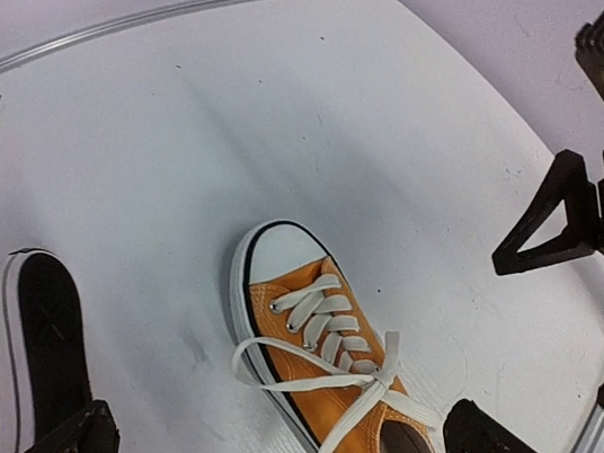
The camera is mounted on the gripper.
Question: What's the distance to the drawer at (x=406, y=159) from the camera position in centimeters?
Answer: I don't see the drawer anywhere in the frame.

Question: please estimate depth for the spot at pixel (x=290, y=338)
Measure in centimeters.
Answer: About 24.5 centimeters from the camera.

